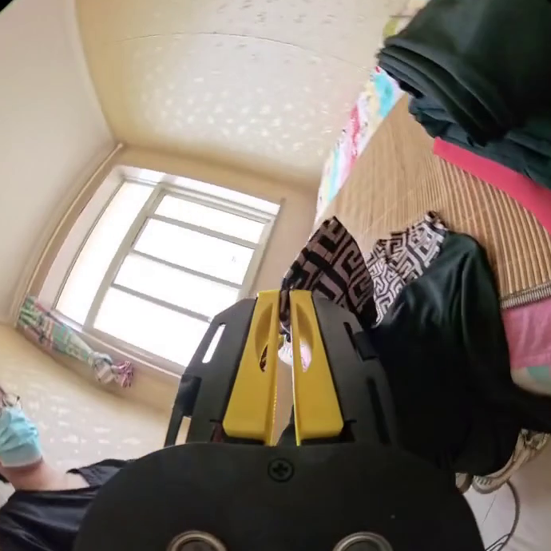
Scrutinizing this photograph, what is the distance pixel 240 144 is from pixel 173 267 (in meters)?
1.47

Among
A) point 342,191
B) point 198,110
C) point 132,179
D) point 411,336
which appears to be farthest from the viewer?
point 132,179

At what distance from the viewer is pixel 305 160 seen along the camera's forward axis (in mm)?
2115

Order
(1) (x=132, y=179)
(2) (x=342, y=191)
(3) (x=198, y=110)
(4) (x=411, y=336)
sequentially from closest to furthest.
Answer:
(4) (x=411, y=336) → (2) (x=342, y=191) → (3) (x=198, y=110) → (1) (x=132, y=179)

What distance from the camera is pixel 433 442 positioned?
17.4 centimetres

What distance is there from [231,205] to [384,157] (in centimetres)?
208.4

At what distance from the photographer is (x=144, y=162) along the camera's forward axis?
2.37 m

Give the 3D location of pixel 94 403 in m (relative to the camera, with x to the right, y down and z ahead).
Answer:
(-1.309, 0.871, 1.110)

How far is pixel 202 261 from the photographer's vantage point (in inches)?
89.77

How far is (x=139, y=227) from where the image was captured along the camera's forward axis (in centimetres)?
230.9

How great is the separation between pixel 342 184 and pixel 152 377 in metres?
2.03

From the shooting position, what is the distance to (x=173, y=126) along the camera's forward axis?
2.07 metres

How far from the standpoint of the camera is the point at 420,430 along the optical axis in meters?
0.19

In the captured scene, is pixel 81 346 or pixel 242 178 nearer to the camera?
pixel 81 346

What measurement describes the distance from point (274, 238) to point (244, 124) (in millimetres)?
1183

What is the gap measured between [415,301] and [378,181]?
554 millimetres

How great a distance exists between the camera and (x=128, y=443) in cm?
85.9

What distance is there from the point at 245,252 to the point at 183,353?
120.0 centimetres

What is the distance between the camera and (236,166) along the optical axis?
2436 mm

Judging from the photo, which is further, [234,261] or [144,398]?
[234,261]

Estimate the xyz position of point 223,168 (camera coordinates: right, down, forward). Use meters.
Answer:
(-0.614, -1.270, 2.450)

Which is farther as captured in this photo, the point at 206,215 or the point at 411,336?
the point at 206,215

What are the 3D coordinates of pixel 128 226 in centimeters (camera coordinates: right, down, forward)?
(-176.0, -62.1, 232.9)
